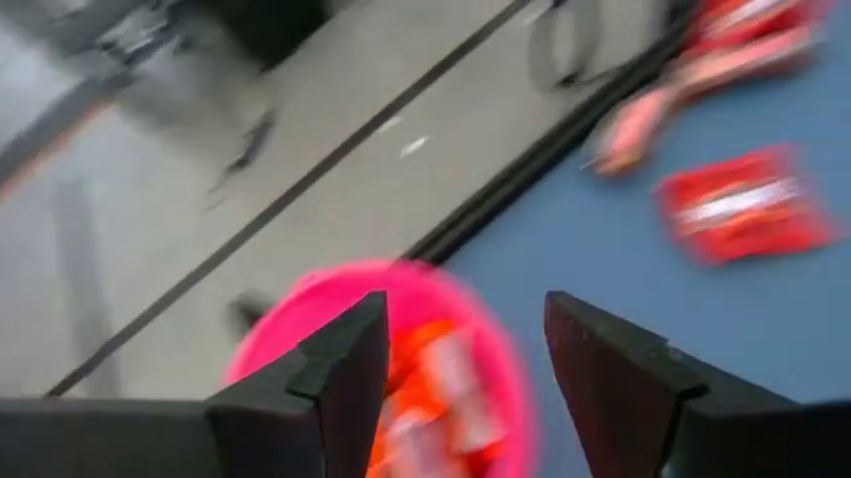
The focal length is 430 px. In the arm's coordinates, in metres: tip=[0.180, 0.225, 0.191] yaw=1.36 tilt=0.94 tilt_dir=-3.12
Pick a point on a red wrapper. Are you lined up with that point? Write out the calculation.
Red wrapper: at (739, 210)
Going straight down, the gripper lands at: (519, 398)
Offset right in the image ≈ 0.145 m
Offset up in the image ≈ 0.122 m
Image right, in the arm's axes = (cos(yaw), sin(yaw)) = (cos(1.36), sin(1.36)) = (0.209, 0.978)
Image up, in the arm's axes = (-sin(yaw), cos(yaw)) = (-0.978, 0.209)
Move = offset right · image right + offset up · image up = 0.145 · (0.209, 0.978) + 0.122 · (-0.978, 0.209) = (-0.089, 0.167) m
Goal = tip + move = (0.180, 0.225) + (-0.089, 0.167) = (0.091, 0.392) m
Distance to move = √((-0.089)² + 0.167²) = 0.189 m
Lined up (within 0.02 m)? 0.189 ≥ 0.02, so no
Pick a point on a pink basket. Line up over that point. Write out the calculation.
Pink basket: at (427, 296)
Going straight down, the gripper lands at: (519, 398)
Offset right in the image ≈ -0.040 m
Offset up in the image ≈ 0.051 m
Image right, in the arm's axes = (cos(yaw), sin(yaw)) = (cos(1.36), sin(1.36)) = (0.209, 0.978)
Image up, in the arm's axes = (-sin(yaw), cos(yaw)) = (-0.978, 0.209)
Move = offset right · image right + offset up · image up = -0.040 · (0.209, 0.978) + 0.051 · (-0.978, 0.209) = (-0.058, -0.028) m
Goal = tip + move = (0.180, 0.225) + (-0.058, -0.028) = (0.122, 0.197) m
Distance to move = √((-0.058)² + (-0.028)²) = 0.064 m
Lined up before the move (within 0.02 m)? 0.064 ≥ 0.02, so no
